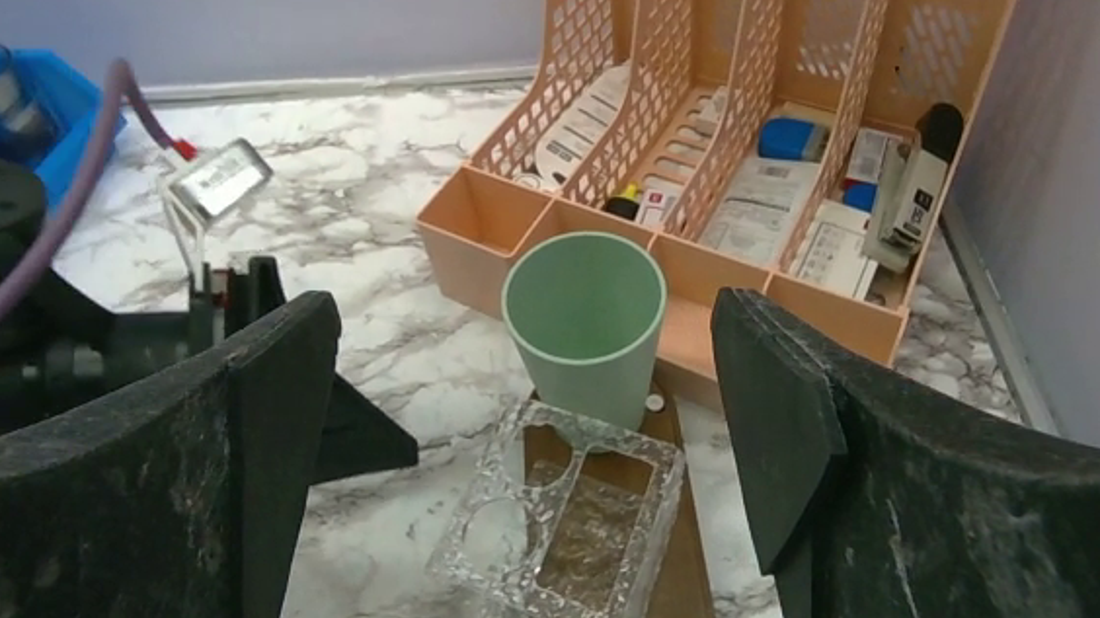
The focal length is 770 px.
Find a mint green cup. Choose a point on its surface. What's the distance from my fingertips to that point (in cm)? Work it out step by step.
Where the fingertips would meet: at (524, 302), depth ≈ 14.9 cm
Mint green cup: at (584, 297), depth ≈ 46.4 cm
Forward = object depth - fingertip depth = 46.4 - 14.9 = 31.5 cm
Right of the fingertips ≈ 2.2 cm
Down from the fingertips ≈ 3.5 cm
Total distance = √(forward² + right² + down²) = √(31.5² + 2.2² + 3.5²) = 31.8 cm
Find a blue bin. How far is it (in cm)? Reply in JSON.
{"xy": [69, 96], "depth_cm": 73.1}
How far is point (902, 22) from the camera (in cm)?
60.0
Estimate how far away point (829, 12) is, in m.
0.624
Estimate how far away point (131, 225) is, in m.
0.702
